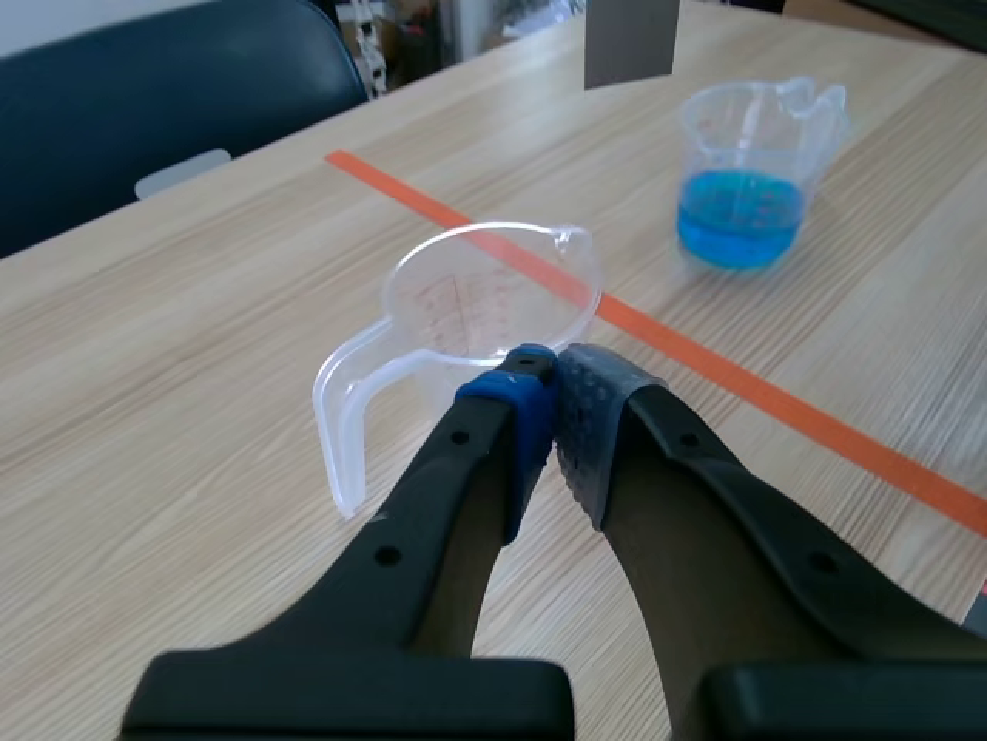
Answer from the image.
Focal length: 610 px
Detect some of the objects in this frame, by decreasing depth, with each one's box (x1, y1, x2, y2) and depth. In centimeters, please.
black chair: [0, 0, 367, 258]; 57.3 cm
clear plastic measuring cup: [677, 77, 848, 267]; 33.6 cm
clear plastic measuring cup: [313, 222, 601, 517]; 29.2 cm
orange tape strip: [325, 151, 987, 537]; 29.0 cm

